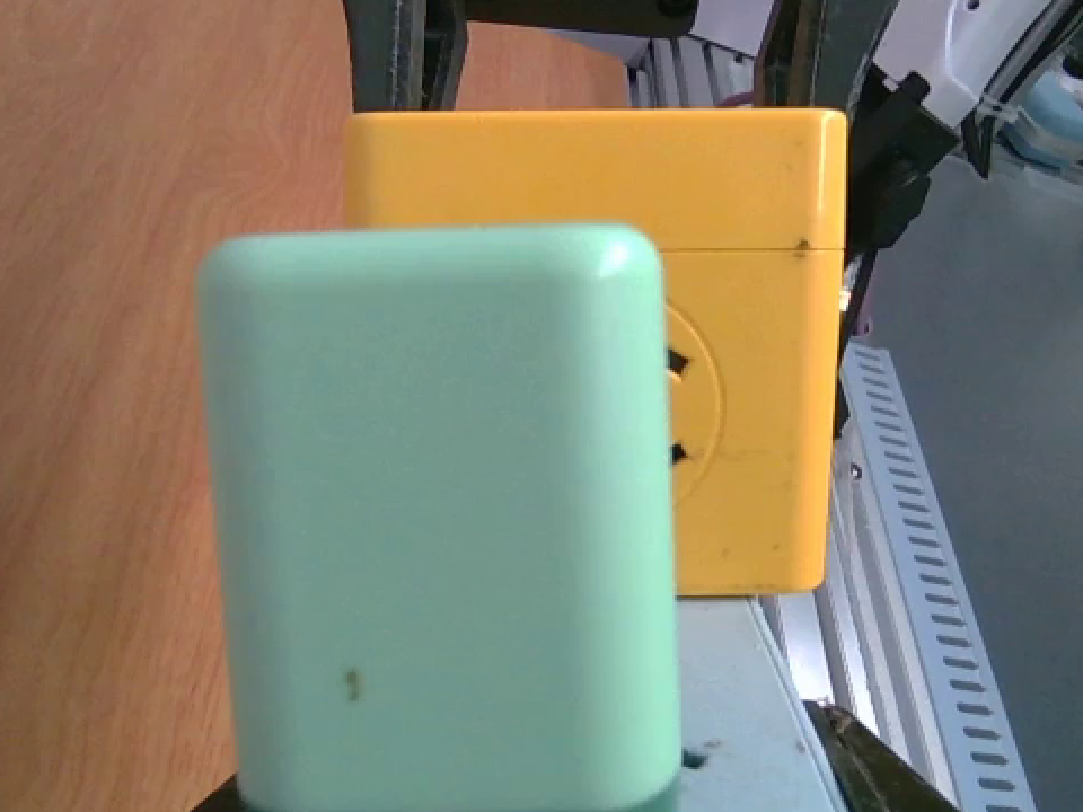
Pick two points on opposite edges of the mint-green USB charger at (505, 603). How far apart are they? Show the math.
Physical span ≈ 3.1 cm
Opposite edges: (229, 616), (673, 596)
Apparent span = √((673 − 229)² + (616 − 596)²) = 444 px
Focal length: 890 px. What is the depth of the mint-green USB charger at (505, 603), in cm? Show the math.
Distance from the camera = focal length × physical span / apparent span = 890 × 3.1 / 444 = 6.2 cm
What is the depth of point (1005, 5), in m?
0.376
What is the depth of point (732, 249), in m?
0.099
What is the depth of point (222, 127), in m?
0.459
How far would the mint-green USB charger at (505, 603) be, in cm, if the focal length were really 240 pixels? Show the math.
Distance from the camera = focal length × physical span / apparent span = 240 × 3.1 / 444 = 1.7 cm
